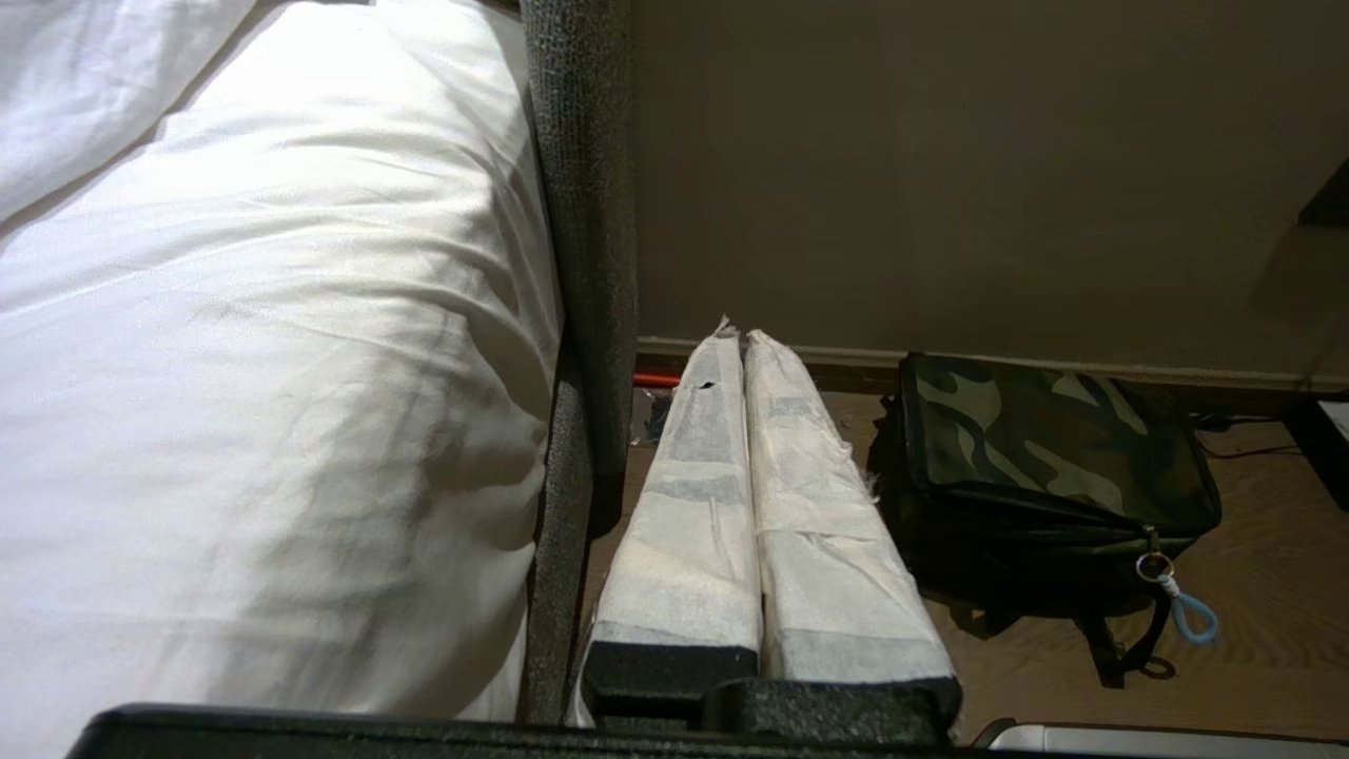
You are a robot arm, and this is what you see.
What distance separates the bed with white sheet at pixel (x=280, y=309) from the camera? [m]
Its depth is about 0.261 meters.
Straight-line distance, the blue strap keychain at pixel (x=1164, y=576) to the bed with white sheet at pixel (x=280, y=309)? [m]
I get 0.764 meters.
